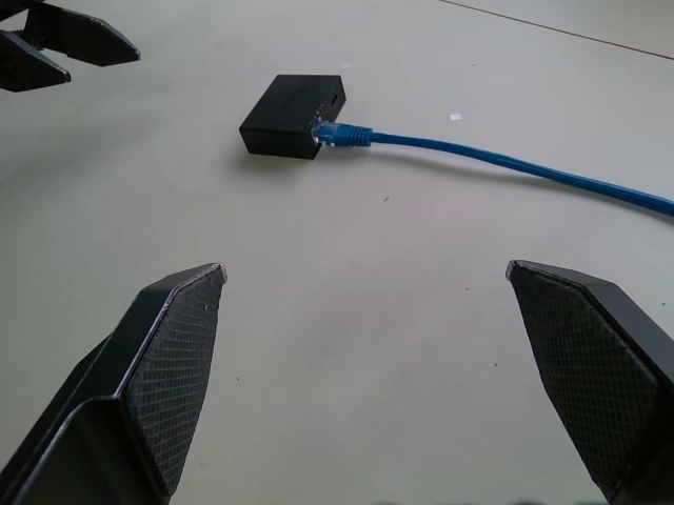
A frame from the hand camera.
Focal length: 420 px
> The spot at pixel (408,456): how much farther than the spot at pixel (533,301)?
1. 34 mm
2. 17 mm
1.
> So how far away from us is the spot at pixel (169,440) in this picture?
1. 32 mm
2. 47 mm
3. 97 mm
4. 67 mm
4.
> In this picture, how far from the camera is the spot at pixel (514,156)?
1. 1116 mm
2. 346 mm
3. 193 mm
4. 622 mm
3.
> Estimate the distance that separates the spot at pixel (408,456) and the spot at pixel (514,156).
1. 240 mm
2. 409 mm
3. 83 mm
4. 141 mm
4.
> Depth estimate for the spot at pixel (611,307), please.
1. 315 mm
2. 148 mm
3. 671 mm
4. 69 mm
4.
> What is the depth value of the spot at pixel (348,407)?
1. 140 mm
2. 277 mm
1.
> Camera distance of the spot at pixel (186,354)?
1. 48 mm
2. 76 mm
3. 30 mm
2.
